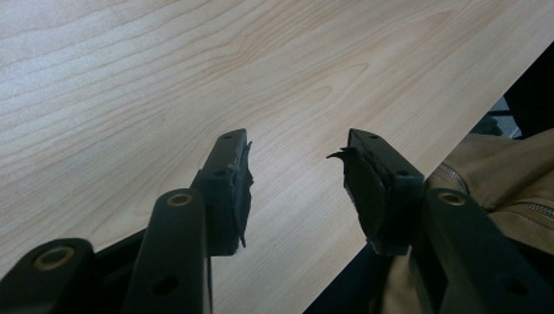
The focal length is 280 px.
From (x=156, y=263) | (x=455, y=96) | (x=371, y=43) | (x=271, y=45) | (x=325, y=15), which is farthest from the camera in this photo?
(x=455, y=96)

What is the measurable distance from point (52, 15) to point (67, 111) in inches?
2.12

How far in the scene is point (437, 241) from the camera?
6.4cm

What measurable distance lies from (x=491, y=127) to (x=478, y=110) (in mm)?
162

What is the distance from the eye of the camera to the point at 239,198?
0.291ft

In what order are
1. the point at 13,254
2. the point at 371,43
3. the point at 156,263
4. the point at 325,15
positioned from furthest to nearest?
the point at 371,43 > the point at 325,15 > the point at 13,254 > the point at 156,263

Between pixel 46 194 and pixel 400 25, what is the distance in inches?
12.21

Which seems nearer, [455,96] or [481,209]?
[481,209]

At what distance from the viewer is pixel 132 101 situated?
16.9 cm

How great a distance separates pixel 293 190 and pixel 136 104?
0.120 metres

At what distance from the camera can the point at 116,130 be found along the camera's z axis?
16.5 cm

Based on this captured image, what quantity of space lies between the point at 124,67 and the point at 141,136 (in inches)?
1.68

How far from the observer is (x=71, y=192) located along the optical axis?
0.502 ft

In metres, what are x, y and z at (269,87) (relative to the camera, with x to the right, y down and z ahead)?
(-0.005, -0.052, 0.210)

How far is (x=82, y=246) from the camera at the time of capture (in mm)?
60

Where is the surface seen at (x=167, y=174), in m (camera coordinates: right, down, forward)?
(-0.068, 0.011, 0.175)

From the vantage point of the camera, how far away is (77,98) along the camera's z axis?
0.157 metres

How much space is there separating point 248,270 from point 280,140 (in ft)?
0.308

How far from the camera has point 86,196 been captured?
0.512ft

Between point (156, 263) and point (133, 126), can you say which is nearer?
point (156, 263)

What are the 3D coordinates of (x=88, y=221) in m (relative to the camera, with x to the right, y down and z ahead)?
(-0.104, 0.036, 0.155)

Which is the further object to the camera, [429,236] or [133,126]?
[133,126]

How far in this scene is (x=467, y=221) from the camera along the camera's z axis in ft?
0.213
